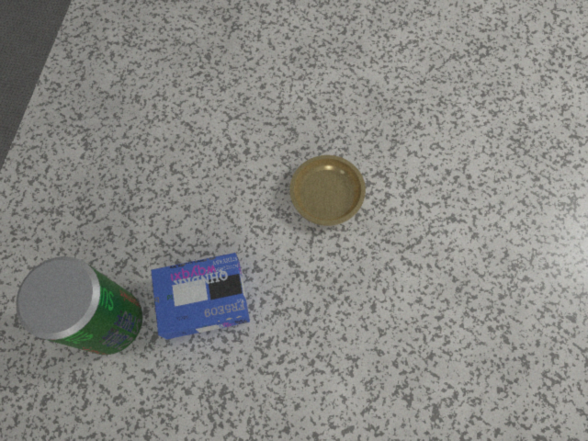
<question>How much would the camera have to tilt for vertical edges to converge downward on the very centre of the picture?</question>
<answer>20 deg</answer>
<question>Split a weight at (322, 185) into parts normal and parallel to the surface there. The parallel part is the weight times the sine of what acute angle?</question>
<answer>0 deg</answer>
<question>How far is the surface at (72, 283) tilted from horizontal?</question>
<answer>0 deg</answer>
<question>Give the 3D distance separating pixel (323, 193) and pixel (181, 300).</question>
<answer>7.3 in</answer>
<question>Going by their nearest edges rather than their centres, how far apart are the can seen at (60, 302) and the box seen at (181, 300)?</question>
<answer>0.8 in</answer>
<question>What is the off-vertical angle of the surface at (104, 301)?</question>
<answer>0 deg</answer>
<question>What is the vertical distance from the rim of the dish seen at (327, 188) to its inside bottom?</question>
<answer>0.6 in</answer>
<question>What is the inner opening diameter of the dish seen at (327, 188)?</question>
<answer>2.8 in</answer>
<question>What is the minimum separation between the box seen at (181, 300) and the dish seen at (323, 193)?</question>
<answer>3.1 in</answer>
